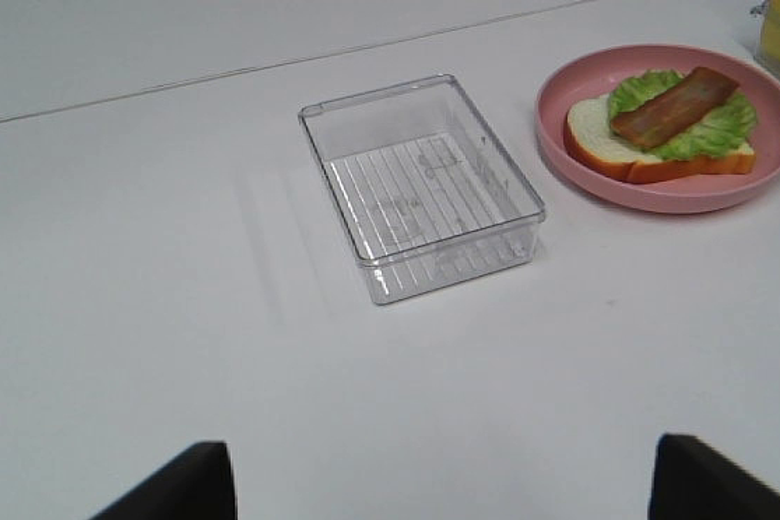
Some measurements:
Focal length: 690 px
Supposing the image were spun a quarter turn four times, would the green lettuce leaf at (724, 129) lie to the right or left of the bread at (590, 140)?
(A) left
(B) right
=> (B)
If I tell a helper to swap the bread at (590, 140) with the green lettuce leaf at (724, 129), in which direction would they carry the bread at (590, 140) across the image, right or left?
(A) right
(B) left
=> (A)
